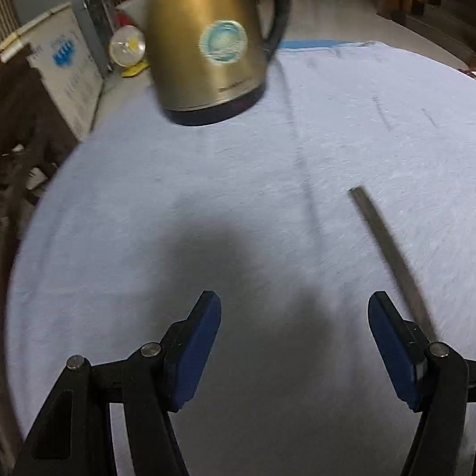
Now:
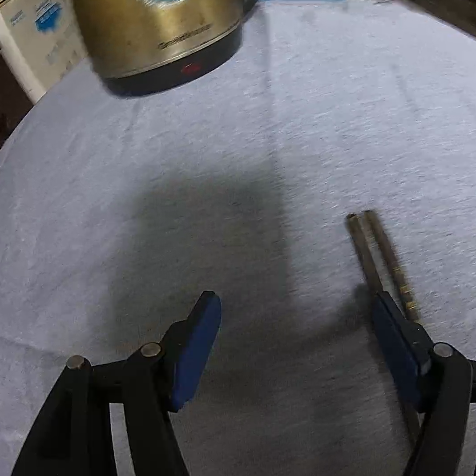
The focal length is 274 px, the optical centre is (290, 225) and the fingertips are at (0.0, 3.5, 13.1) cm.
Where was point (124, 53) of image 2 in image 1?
[190, 94]
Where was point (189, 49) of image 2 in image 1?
[237, 93]
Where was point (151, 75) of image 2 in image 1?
[210, 111]
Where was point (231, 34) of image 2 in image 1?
[263, 83]
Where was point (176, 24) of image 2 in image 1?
[228, 76]
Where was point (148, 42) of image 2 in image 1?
[208, 87]
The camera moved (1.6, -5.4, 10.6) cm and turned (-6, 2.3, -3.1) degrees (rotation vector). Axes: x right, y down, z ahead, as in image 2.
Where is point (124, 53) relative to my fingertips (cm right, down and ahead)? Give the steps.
Match in image 1: (190, 94)
Lens distortion: too large to triangulate
Estimated depth ≈ 17.2 cm
Right of the camera ≈ -14.7 cm
Down from the camera ≈ -15.1 cm
From the fingertips = (right, down, depth) − fingertips = (-14.7, -15.1, 17.2) − (0.0, 3.5, 13.1) = (-14.7, -18.6, 4.1) cm
Between the fingers? no
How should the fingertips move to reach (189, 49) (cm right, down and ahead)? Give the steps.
Match in image 1: (237, 93)
Lens distortion: too large to triangulate
Estimated depth ≈ 19.0 cm
Right of the camera ≈ -8.8 cm
Down from the camera ≈ -15.3 cm
From the fingertips = (right, down, depth) − fingertips = (-8.8, -15.3, 19.0) − (0.0, 3.5, 13.1) = (-8.8, -18.8, 5.9) cm
Between the fingers? no
